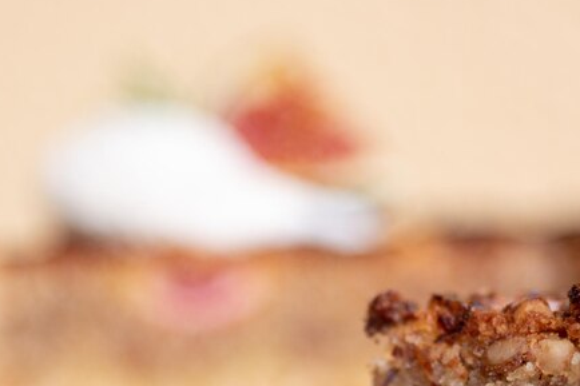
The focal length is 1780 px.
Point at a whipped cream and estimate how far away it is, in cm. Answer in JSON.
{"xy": [195, 186], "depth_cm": 44.0}
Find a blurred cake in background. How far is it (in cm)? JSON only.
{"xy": [199, 277], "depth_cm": 43.9}
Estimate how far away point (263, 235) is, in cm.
44.7
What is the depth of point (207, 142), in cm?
45.1
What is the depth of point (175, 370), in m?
0.439
